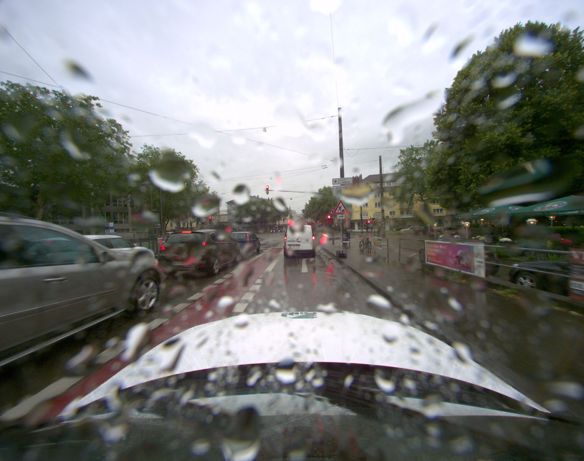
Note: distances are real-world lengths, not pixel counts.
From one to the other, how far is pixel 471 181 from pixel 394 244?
8.32 m

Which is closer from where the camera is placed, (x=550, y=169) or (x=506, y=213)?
(x=506, y=213)

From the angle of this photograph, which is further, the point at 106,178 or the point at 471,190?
the point at 106,178

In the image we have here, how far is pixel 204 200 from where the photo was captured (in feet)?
172

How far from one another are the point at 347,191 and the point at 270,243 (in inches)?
403

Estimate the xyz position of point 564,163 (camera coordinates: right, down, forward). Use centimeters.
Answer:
(1972, -480, 1605)

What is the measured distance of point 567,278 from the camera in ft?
12.0

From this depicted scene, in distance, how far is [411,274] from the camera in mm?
6662

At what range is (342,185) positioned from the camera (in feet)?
62.2

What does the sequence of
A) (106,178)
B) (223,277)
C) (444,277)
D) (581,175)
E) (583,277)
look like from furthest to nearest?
(106,178), (581,175), (223,277), (444,277), (583,277)

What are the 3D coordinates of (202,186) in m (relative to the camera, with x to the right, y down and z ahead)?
(-24.04, -10.88, 55.93)

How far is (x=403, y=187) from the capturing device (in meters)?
42.7

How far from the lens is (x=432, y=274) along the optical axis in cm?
706

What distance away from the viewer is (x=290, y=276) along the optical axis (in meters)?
11.4

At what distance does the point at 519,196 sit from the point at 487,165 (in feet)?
19.9

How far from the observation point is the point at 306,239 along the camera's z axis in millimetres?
11499

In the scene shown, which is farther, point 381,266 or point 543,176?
point 543,176

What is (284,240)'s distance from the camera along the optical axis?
11588 millimetres

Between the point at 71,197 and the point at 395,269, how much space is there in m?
44.4

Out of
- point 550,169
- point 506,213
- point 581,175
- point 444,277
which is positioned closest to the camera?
point 444,277

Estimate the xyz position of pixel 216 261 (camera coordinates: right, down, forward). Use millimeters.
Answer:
(-2778, 1108, 7594)

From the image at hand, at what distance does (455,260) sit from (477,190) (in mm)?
16043

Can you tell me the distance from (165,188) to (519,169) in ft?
195
